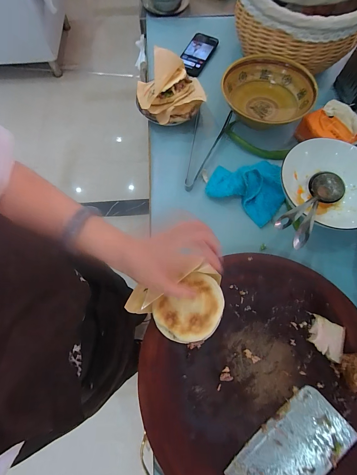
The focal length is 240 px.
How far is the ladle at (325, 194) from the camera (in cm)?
44.9
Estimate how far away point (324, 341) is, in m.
0.375
